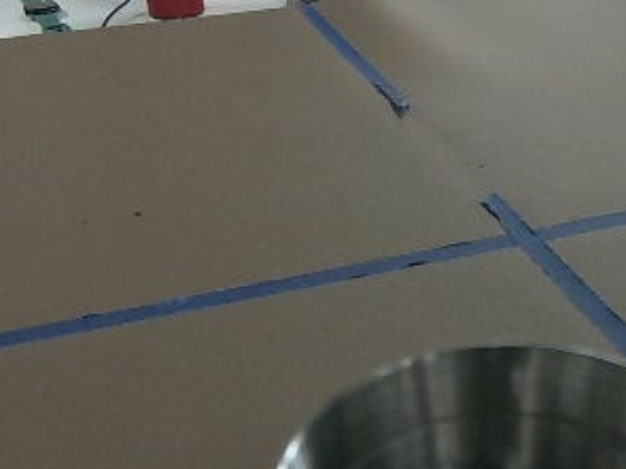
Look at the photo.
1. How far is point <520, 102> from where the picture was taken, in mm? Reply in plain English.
Point <520, 102> appears at a camera distance of 523 mm.
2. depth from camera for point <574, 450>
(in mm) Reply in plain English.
In this image, the depth of point <574, 450> is roughly 201 mm.
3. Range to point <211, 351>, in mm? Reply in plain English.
The distance from the camera to point <211, 351> is 338 mm.
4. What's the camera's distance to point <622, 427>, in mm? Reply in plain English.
Point <622, 427> lies at roughly 196 mm from the camera.
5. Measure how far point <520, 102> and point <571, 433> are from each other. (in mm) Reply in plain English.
The estimated distance from point <571, 433> to point <520, 102> is 346 mm.
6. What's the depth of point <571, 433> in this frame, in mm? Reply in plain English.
In camera coordinates, point <571, 433> has a depth of 201 mm.
